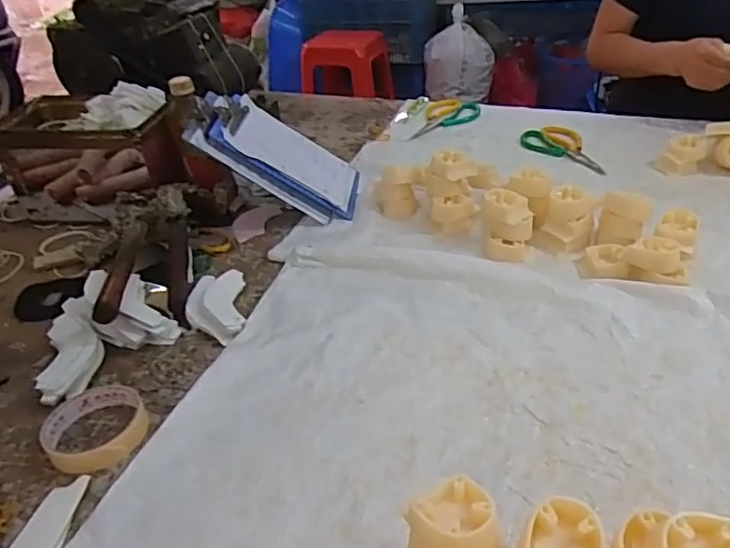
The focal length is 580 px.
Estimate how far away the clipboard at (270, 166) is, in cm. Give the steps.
Endpoints: (196, 103), (355, 201)
Actual size ≈ 27.6 cm
Apparent size = √((355 - 196)² + (201 - 103)²) = 187 px
Depth = focal length × actual size / apparent size = 580 × 27.6 / 187 = 85.6 cm
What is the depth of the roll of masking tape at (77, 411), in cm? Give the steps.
Endpoints: (46, 455), (146, 407)
Actual size ≈ 10.0 cm
Apparent size = √((146 - 46)² + (455 - 407)²) = 111 px
Depth = focal length × actual size / apparent size = 580 × 10.0 / 111 = 52.3 cm
